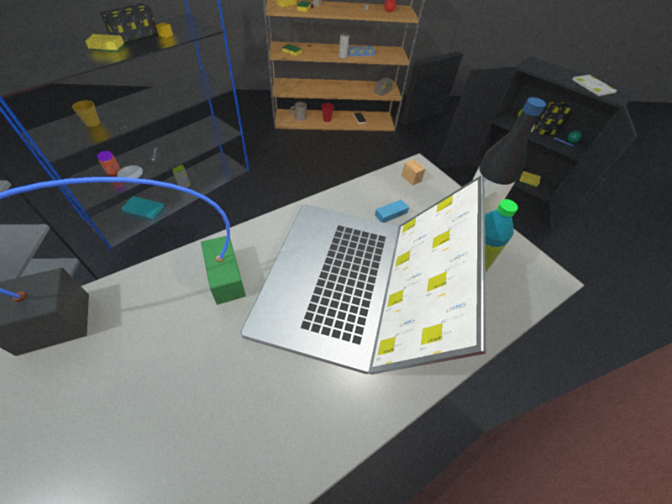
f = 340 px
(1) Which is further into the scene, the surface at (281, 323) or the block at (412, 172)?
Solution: Probably the block at (412, 172).
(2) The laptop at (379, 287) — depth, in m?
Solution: 0.667 m or so.
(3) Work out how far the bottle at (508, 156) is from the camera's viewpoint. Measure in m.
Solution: The bottle at (508, 156) sits about 0.633 m away.
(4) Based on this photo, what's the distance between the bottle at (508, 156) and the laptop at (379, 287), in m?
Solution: It comes to 0.348 m.
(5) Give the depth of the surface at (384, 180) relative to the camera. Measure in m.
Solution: Depth: 0.890 m.
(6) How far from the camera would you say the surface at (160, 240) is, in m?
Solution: Roughly 1.771 m.
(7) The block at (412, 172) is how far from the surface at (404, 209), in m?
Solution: Straight line: 0.125 m.
